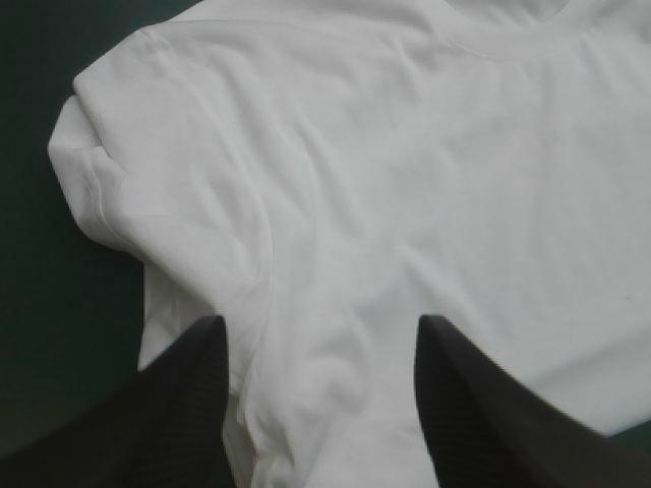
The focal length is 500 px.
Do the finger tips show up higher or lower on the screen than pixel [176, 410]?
In the picture, the finger tips appear higher than pixel [176, 410].
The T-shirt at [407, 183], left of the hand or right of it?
The T-shirt at [407, 183]? right.
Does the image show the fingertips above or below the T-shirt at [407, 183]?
In the image, the fingertips are below the T-shirt at [407, 183].
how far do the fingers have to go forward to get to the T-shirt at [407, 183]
The T-shirt at [407, 183]: 18.7 cm.
